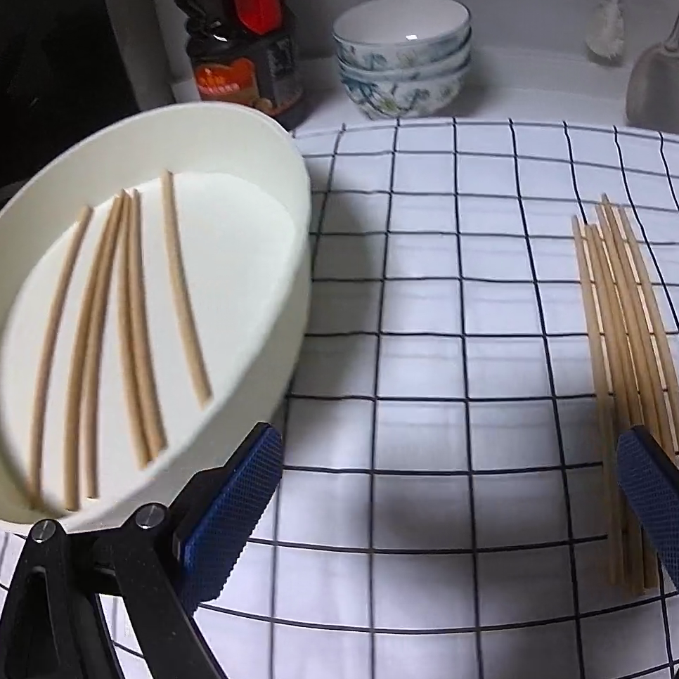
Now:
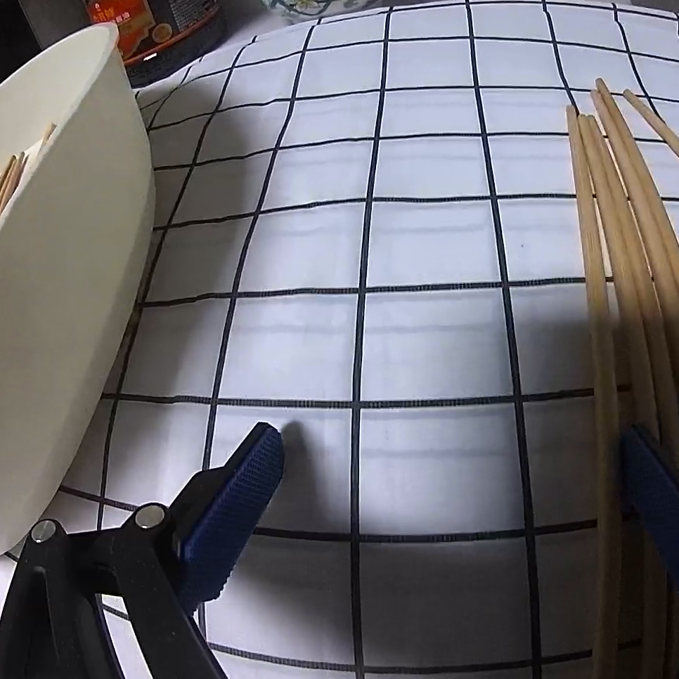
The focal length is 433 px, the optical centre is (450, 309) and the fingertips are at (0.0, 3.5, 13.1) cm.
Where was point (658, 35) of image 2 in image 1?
[645, 152]
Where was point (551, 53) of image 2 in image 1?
[569, 172]
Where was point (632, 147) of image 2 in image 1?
[620, 248]
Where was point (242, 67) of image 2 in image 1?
[343, 156]
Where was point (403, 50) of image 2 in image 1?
[467, 162]
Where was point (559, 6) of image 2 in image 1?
[575, 130]
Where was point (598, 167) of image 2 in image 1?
[596, 262]
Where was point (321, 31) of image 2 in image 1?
[403, 135]
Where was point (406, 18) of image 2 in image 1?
[468, 132]
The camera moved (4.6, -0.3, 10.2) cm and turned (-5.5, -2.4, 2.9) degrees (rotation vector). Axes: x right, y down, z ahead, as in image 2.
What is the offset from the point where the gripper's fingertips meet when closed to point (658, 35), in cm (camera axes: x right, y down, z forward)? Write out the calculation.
Match in image 1: (645, 152)
Lens distortion: too large to triangulate
Estimated depth ≈ 21.3 cm
Right of the camera ≈ 13.4 cm
Down from the camera ≈ -17.6 cm
Offset = (right, down, depth) − fingertips = (13.4, -17.6, 21.3) − (0.0, 3.5, 13.1) = (13.4, -21.1, 8.2) cm
Between the fingers? no
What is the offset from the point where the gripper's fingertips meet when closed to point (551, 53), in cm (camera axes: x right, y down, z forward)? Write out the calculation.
Match in image 1: (569, 172)
Lens distortion: too large to triangulate
Estimated depth ≈ 20.7 cm
Right of the camera ≈ 5.6 cm
Down from the camera ≈ -14.3 cm
Offset = (right, down, depth) − fingertips = (5.6, -14.3, 20.7) − (0.0, 3.5, 13.1) = (5.6, -17.8, 7.6) cm
Between the fingers? no
